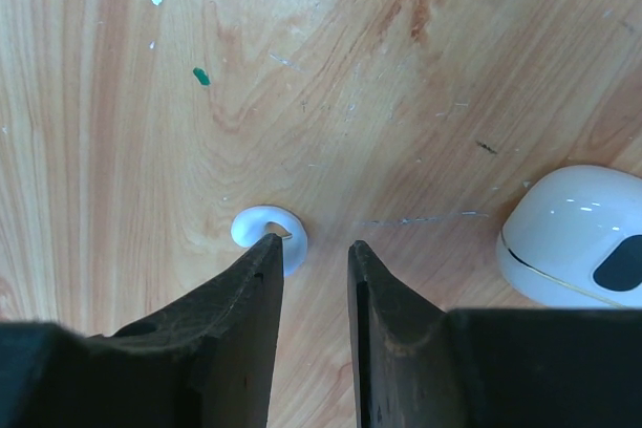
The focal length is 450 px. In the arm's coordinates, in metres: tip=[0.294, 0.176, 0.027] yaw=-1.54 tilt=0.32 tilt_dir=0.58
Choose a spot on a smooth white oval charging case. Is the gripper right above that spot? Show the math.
Smooth white oval charging case: at (590, 211)
Spot straight below the gripper: (321, 222)
Error right in the image ≈ 0.075 m
Error up in the image ≈ 0.031 m
Image right, in the arm's axes = (cos(yaw), sin(yaw)) = (cos(-1.54), sin(-1.54)) = (0.031, -1.000)
Image up, in the arm's axes = (-sin(yaw), cos(yaw)) = (1.000, 0.031)
Move = error right × image right + error up × image up = 0.075 × (0.031, -1.000) + 0.031 × (1.000, 0.031) = (0.033, -0.074) m
Goal = tip + move = (0.294, 0.176) + (0.033, -0.074) = (0.327, 0.102) m
Distance to move = √(0.033² + (-0.074)²) = 0.081 m
Lined up (within 0.02 m)? 0.081 ≥ 0.02, so no
